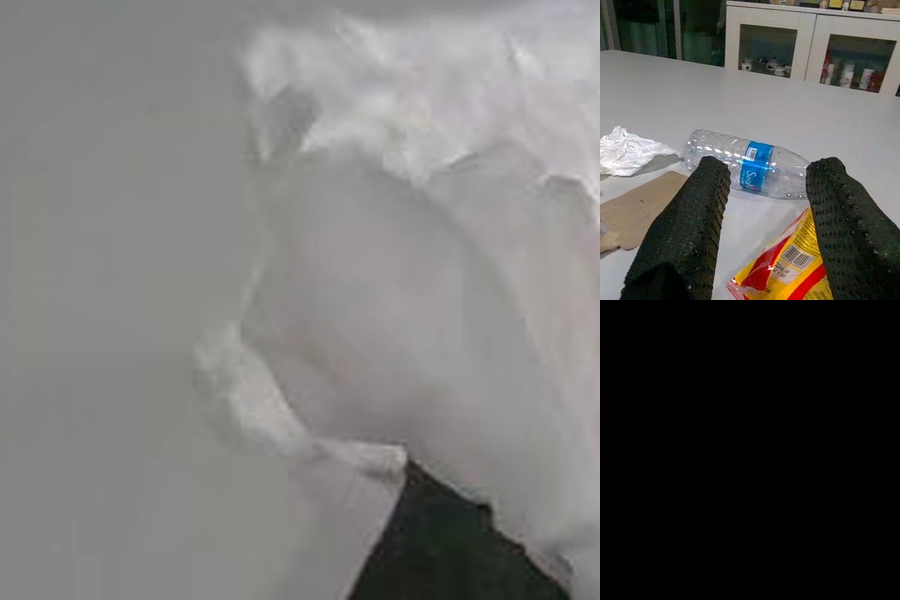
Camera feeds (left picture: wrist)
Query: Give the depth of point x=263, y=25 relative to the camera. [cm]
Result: 25.4 centimetres
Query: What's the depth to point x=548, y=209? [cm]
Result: 8.0 centimetres
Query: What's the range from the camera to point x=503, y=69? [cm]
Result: 19.3 centimetres
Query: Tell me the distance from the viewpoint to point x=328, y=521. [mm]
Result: 141 millimetres
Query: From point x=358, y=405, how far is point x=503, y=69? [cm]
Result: 13.1 centimetres
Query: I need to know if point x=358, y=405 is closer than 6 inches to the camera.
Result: Yes
